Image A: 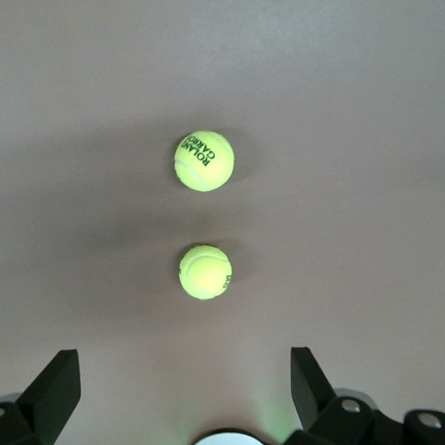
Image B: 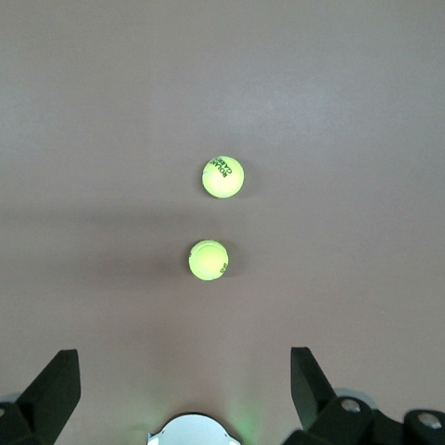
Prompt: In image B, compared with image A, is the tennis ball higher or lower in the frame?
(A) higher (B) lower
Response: B

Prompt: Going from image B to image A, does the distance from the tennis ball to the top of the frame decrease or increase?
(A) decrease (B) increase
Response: A

